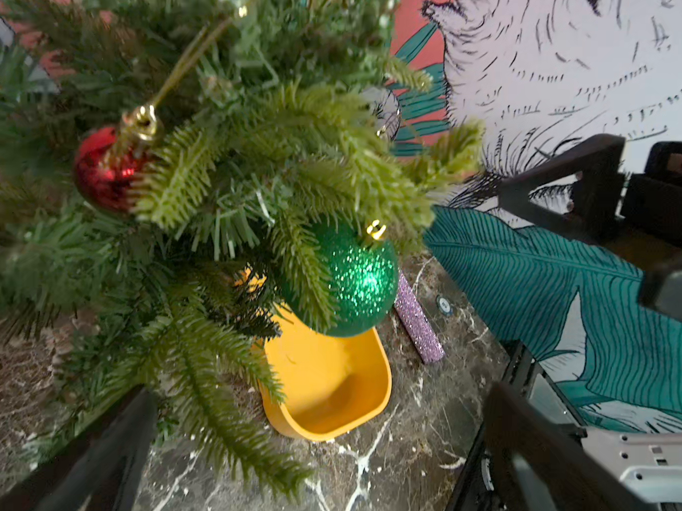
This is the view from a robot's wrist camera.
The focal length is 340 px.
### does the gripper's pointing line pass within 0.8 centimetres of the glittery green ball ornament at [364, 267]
No.

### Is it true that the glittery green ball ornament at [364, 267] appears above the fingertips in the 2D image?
Yes.

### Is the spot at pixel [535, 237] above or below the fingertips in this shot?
Above.

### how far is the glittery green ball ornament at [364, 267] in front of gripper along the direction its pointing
56 millimetres.

